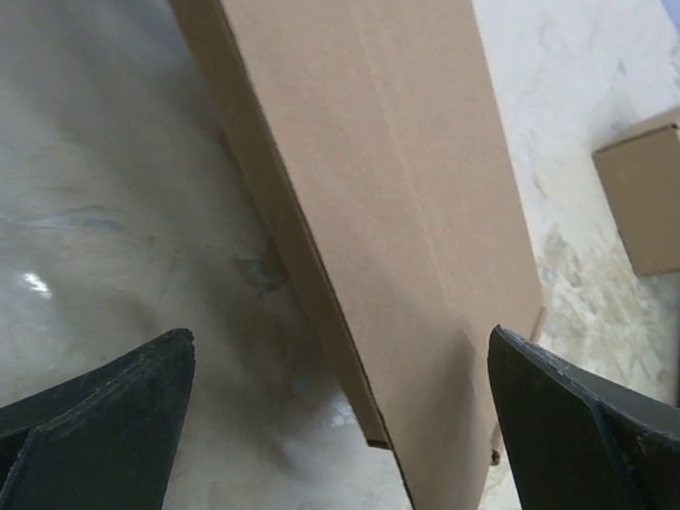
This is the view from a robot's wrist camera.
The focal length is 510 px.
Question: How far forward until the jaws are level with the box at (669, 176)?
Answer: 0.213 metres ahead.

